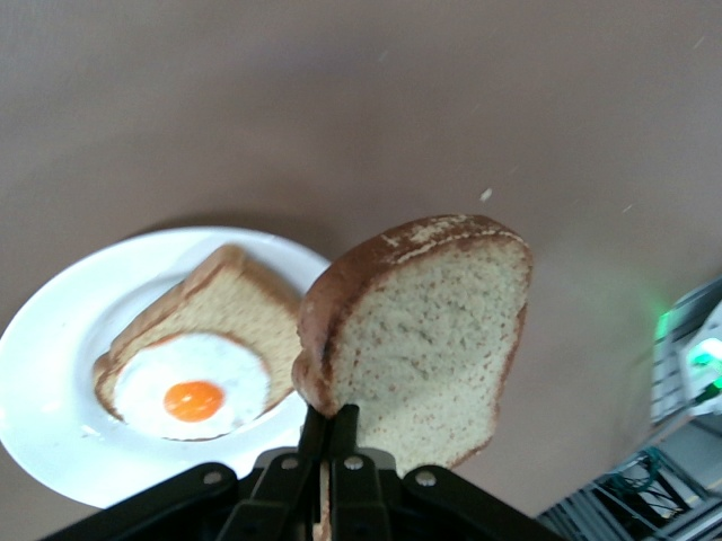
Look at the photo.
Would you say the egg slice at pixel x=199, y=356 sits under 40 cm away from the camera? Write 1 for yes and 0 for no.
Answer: 1
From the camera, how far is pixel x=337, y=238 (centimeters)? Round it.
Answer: 29 cm
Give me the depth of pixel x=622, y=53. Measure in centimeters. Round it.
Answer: 30 cm
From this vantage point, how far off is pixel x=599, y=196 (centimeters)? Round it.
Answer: 35 cm
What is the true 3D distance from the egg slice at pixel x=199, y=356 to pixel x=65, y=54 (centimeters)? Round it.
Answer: 16 cm
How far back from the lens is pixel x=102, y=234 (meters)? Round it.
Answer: 0.24 m
